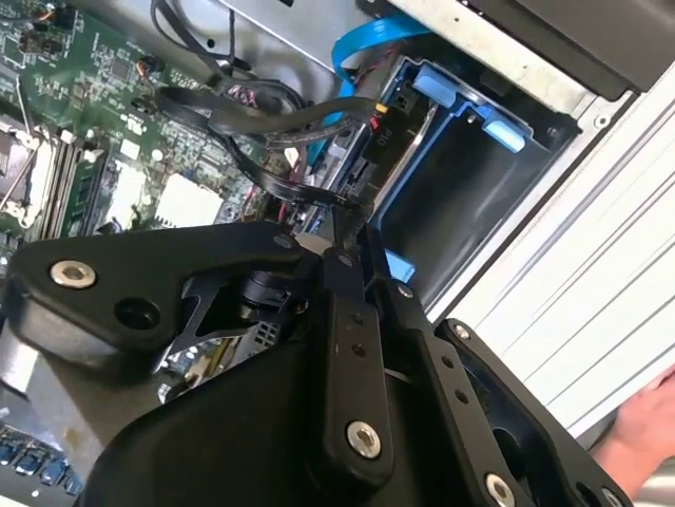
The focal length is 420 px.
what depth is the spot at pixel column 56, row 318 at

6.4 cm.

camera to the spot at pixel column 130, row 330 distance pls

6.8 cm.

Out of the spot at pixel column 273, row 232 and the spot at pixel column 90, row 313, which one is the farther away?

The spot at pixel column 273, row 232.

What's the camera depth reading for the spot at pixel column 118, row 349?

6.6 cm.

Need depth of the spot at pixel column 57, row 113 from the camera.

32.0 cm.

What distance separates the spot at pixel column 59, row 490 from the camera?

33.8 cm.

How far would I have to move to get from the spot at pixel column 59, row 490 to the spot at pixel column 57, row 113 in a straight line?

30.3 cm.

